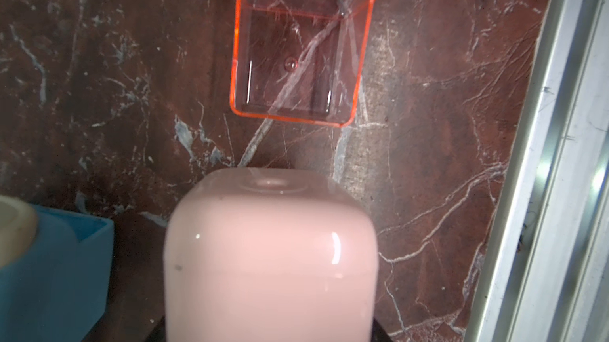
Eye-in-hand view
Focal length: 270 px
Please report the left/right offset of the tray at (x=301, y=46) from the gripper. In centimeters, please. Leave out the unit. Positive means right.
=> +1.8
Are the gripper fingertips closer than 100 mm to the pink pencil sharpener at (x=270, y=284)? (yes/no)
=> yes
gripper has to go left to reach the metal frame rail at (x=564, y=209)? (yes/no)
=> no
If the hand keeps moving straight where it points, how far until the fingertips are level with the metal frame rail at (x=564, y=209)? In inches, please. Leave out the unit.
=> 2.1
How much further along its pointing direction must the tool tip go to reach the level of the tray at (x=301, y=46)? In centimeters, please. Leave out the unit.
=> 7.9
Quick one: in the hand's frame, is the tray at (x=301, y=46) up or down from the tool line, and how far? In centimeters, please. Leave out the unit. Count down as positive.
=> -7.4
